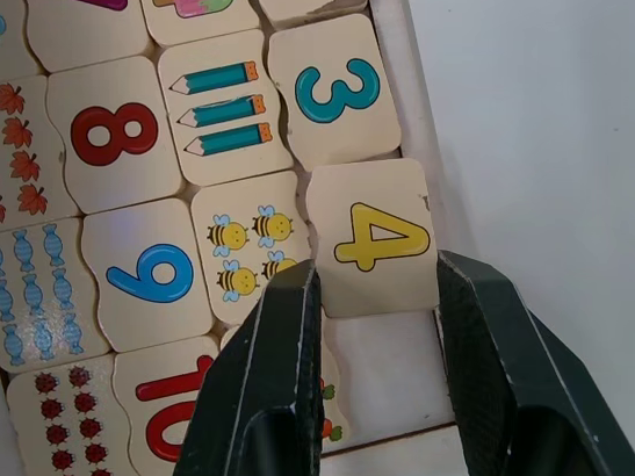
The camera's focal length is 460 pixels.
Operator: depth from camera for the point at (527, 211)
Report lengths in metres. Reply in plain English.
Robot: The depth of the point at (527, 211) is 0.121m.
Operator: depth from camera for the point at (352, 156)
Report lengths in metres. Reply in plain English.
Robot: The depth of the point at (352, 156) is 0.117m.
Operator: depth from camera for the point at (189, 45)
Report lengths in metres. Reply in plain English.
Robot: The depth of the point at (189, 45) is 0.115m.
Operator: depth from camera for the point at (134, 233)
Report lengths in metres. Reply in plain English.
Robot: The depth of the point at (134, 233) is 0.117m.
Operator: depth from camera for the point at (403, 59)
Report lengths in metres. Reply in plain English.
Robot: The depth of the point at (403, 59) is 0.117m.
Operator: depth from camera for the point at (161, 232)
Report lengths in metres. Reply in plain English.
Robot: The depth of the point at (161, 232) is 0.117m.
